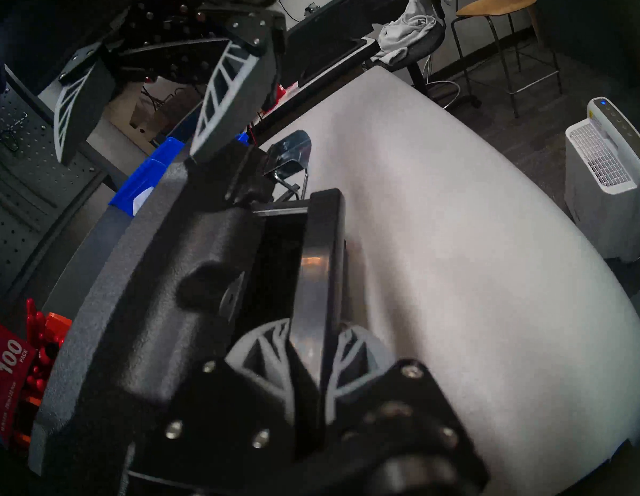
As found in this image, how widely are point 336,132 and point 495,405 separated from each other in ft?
1.369

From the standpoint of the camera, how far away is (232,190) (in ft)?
0.495

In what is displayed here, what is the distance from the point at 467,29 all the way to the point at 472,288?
2.575 m

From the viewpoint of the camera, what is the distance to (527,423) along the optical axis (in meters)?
0.109

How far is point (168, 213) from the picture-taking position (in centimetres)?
12.2

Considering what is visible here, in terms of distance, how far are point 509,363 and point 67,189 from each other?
2.367 ft

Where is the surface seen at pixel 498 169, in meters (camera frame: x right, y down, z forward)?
(0.156, -0.068, 0.211)

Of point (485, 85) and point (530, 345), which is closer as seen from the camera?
point (530, 345)

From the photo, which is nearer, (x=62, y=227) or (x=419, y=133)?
(x=419, y=133)

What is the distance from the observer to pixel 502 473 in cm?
10.0

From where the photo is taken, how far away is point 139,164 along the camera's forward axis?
77.8 cm

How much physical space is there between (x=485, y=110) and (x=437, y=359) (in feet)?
6.502

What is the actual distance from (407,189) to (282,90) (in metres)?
0.720

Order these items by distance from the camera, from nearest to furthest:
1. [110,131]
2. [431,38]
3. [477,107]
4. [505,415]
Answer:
[505,415]
[110,131]
[431,38]
[477,107]

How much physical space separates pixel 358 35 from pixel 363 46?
7.6 centimetres

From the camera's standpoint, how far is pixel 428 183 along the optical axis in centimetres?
24.8

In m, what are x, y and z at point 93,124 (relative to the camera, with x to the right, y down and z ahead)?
(-0.144, -0.079, 0.136)

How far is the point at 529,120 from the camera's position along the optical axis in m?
1.302

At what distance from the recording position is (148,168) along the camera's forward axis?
451 millimetres

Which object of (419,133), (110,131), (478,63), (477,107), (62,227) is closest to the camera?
(419,133)

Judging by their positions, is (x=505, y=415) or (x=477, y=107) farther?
(x=477, y=107)

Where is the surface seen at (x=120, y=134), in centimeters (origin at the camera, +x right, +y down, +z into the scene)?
(-66.0, -37.6, 74.5)

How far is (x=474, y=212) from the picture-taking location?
0.202 meters
